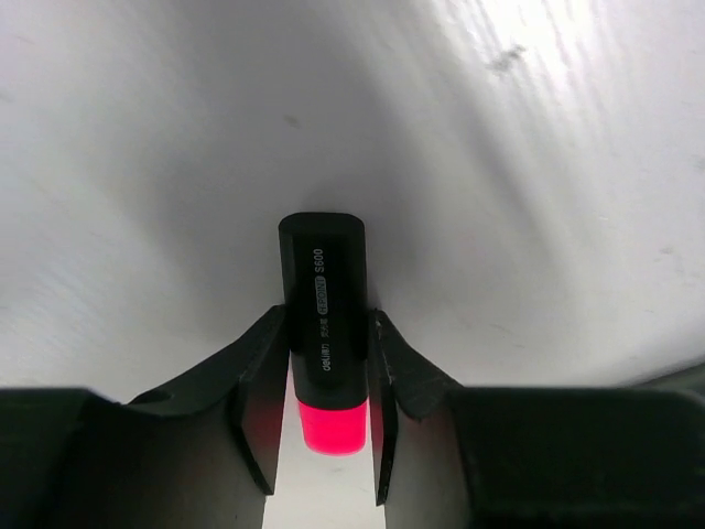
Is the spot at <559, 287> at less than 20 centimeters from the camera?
Yes

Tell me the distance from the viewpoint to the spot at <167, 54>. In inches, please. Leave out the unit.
4.0

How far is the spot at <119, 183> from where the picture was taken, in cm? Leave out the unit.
12.4

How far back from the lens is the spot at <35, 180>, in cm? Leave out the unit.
12.4

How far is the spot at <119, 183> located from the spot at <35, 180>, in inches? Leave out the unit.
1.0

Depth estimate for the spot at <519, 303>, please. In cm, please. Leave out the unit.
14.5

